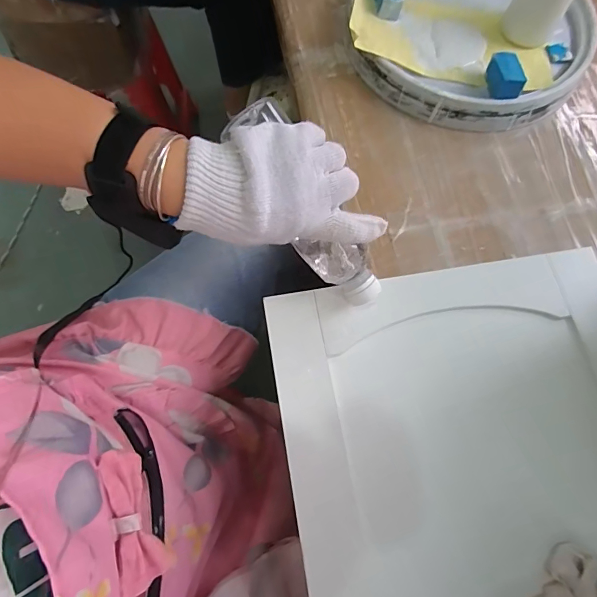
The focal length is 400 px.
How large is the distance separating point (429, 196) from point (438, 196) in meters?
0.01

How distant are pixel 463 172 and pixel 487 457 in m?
0.30

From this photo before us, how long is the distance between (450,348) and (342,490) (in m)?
0.16

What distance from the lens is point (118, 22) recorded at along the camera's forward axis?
843 mm

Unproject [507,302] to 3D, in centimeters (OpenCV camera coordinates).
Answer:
(20.3, 0.4, 38.4)

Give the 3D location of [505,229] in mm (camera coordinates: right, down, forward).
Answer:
(221, -74, 424)

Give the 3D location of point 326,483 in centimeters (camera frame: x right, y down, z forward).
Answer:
(2.3, 15.6, 33.4)

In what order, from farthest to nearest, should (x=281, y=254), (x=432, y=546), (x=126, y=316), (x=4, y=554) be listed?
(x=281, y=254) → (x=126, y=316) → (x=432, y=546) → (x=4, y=554)

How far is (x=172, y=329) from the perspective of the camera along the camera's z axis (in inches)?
17.33

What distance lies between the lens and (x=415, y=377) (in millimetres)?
372

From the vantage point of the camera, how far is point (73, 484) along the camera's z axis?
23.4 cm

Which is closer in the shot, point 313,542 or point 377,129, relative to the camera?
point 313,542

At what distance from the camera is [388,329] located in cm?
37.9

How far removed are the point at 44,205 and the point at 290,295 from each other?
4.003 feet

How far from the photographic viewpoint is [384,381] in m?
0.37

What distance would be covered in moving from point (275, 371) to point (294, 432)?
0.06 metres

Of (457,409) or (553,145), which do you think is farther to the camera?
(553,145)

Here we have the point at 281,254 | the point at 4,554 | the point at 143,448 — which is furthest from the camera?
the point at 281,254

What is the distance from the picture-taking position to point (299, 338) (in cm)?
37.3

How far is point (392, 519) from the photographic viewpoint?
1.066 ft

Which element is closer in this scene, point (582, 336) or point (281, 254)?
point (582, 336)

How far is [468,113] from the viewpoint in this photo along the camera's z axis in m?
0.44

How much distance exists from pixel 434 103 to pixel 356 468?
39.2cm
